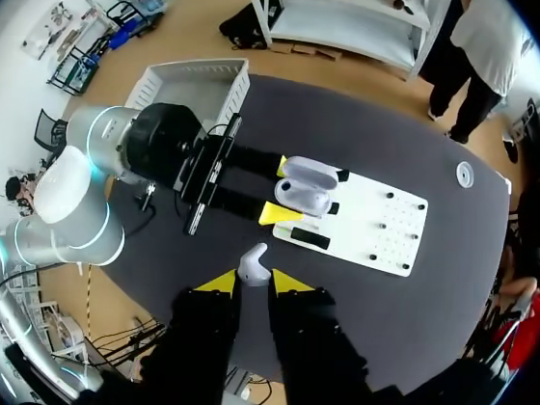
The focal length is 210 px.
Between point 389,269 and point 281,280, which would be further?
point 389,269

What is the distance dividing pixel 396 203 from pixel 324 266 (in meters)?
0.186

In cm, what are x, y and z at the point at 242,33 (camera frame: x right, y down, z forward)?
(-19.8, -132.7, 117.9)

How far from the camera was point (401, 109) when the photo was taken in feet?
3.494

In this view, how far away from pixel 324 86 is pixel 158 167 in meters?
1.357

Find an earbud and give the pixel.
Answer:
[252, 262]

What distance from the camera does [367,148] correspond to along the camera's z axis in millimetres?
368

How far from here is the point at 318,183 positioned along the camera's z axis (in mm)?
164

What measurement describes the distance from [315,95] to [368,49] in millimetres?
1180

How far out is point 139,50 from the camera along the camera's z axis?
5.309 ft

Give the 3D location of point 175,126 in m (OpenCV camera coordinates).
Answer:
(-0.073, -0.059, 0.138)

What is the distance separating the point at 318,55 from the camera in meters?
1.205

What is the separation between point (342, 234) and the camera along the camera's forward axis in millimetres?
354

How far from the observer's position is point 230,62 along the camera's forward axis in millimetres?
372

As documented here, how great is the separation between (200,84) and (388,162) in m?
0.499

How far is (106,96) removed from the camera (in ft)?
5.208

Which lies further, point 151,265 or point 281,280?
point 151,265
